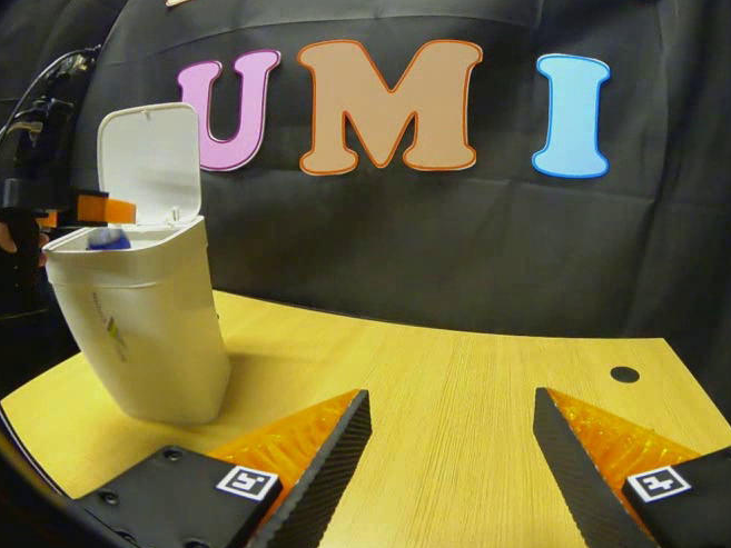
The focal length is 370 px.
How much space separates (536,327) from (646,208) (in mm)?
370

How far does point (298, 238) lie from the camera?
0.761 m

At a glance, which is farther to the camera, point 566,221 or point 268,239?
point 268,239

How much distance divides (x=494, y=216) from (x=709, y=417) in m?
0.552

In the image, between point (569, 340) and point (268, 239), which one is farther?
point (268, 239)

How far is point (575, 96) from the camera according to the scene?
20.57 inches

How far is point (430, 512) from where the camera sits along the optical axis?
27.8 cm

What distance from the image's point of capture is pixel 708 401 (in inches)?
13.13

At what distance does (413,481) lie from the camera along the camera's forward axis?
0.323 meters

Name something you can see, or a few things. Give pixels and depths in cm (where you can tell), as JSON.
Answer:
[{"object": "garbage bin", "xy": [137, 331]}, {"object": "desktop", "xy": [458, 429], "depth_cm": 40.0}]

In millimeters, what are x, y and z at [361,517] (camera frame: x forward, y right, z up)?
(279, -22, -266)

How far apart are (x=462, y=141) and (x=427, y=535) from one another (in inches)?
26.34

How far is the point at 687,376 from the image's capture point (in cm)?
41.1

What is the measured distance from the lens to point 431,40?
1.800ft

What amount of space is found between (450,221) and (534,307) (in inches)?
10.53

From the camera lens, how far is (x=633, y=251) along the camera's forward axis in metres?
0.593

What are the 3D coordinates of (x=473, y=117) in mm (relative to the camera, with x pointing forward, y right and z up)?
(588, 184, 326)
